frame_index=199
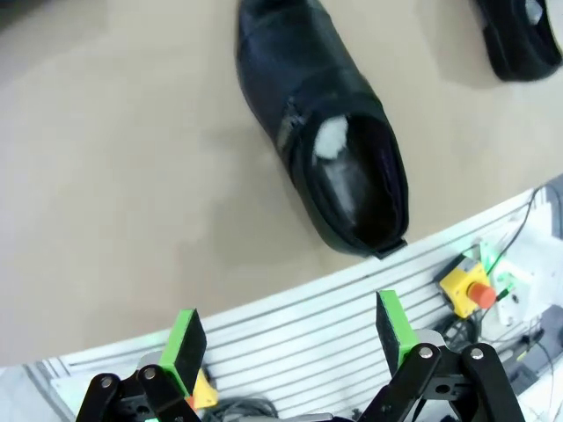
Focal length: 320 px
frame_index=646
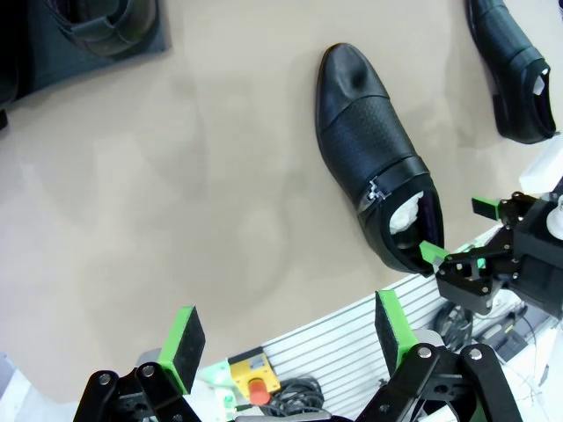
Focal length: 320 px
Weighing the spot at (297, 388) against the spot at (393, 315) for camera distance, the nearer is the spot at (393, 315).
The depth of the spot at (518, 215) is 26.9 cm.
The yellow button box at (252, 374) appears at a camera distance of 53.8 cm.
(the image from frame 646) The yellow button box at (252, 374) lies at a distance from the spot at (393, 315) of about 50.5 cm.
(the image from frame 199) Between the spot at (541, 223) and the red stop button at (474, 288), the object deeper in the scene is the spot at (541, 223).
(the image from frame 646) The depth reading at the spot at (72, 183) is 30.5 cm.
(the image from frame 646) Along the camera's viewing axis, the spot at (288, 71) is 32.7 cm out.
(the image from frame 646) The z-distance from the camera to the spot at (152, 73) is 29.4 cm.
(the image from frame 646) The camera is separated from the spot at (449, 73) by 36.9 cm.
